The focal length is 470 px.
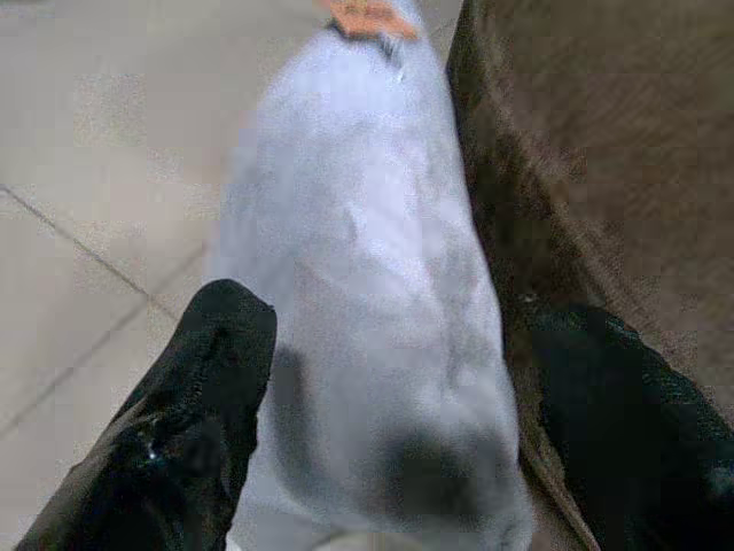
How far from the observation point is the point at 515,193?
8.45 inches

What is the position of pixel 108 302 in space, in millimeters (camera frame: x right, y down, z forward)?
(-307, 38, 552)

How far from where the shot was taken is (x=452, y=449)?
10.6 cm

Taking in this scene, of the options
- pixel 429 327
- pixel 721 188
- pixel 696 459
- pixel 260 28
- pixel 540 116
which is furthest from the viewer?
pixel 260 28

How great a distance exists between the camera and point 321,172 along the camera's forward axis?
7.31 inches

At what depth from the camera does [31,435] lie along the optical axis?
0.47 metres

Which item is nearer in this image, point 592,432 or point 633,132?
point 592,432

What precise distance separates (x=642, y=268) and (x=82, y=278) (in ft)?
1.96

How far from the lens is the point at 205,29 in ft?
2.79

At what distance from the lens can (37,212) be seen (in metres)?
0.60

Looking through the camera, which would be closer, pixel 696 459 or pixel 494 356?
pixel 696 459

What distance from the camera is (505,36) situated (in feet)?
0.82

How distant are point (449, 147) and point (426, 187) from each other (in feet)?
0.13

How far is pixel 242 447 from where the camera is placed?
2.88 inches

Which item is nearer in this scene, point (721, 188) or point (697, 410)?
point (697, 410)

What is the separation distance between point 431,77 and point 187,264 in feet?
1.47

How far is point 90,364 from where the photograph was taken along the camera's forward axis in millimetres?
515

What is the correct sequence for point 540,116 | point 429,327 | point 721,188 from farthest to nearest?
point 540,116 > point 721,188 > point 429,327

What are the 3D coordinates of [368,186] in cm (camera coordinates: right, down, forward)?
(0.1, -3.2, 17.6)

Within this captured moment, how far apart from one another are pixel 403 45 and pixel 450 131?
0.05 meters

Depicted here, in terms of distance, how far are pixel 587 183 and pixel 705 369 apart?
3.19 inches

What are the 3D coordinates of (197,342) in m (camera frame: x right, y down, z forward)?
(-0.026, 0.011, 0.073)

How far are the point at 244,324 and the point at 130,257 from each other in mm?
570
